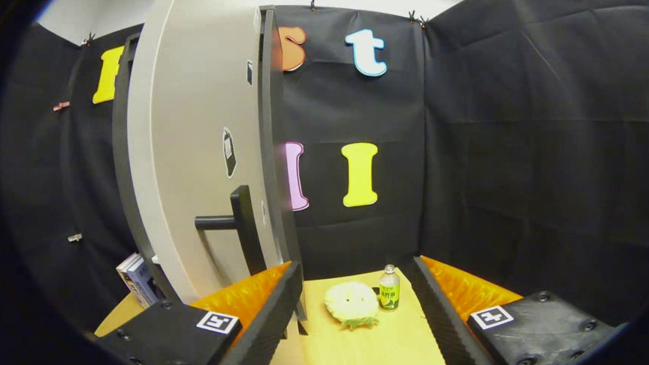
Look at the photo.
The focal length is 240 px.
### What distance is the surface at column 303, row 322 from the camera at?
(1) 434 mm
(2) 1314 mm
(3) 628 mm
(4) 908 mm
3

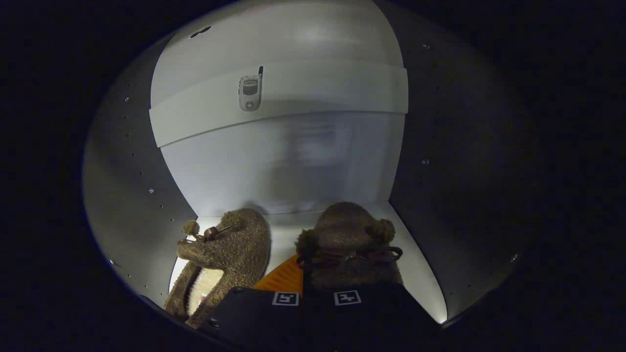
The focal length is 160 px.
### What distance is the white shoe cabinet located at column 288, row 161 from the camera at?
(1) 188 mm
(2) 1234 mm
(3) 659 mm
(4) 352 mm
1

